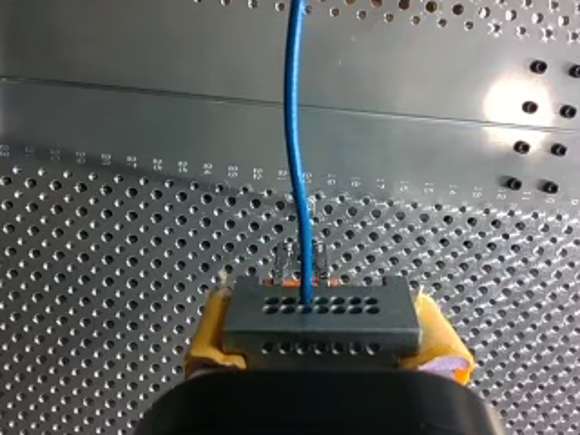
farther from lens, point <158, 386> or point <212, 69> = point <158, 386>
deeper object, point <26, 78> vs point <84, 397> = point <84, 397>
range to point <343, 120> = 42.7 cm
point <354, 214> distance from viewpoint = 45.1 cm
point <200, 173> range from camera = 44.2 cm
